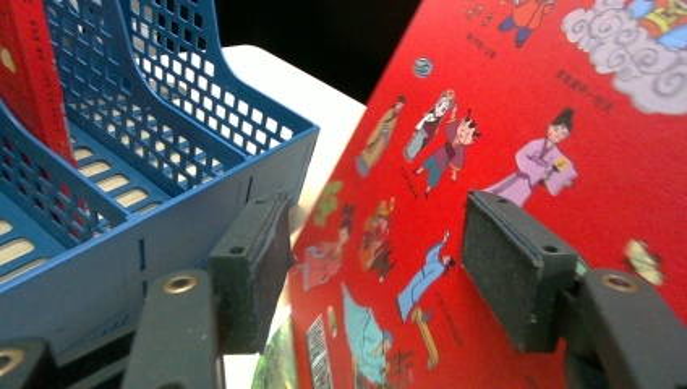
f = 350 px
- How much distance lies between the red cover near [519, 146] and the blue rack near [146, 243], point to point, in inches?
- 7.1 inches or so.
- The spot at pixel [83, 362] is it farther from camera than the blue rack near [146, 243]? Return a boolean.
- False
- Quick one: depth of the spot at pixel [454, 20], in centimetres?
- That's 17.1 centimetres.
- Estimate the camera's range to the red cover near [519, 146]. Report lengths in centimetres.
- It's 12.2 centimetres away.
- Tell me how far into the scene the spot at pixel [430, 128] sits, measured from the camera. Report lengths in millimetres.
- I'd estimate 164 millimetres.
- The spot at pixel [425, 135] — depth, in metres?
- Roughly 0.166 metres from the viewpoint.
